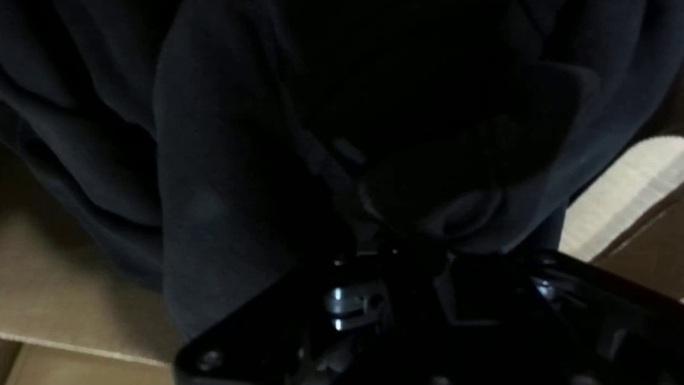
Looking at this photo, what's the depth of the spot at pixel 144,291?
256mm
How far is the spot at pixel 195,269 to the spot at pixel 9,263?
159mm
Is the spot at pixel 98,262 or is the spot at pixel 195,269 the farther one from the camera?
the spot at pixel 98,262
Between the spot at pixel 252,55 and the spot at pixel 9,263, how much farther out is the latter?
103mm
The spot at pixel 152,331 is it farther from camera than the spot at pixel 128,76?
yes
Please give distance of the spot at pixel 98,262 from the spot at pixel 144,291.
35mm
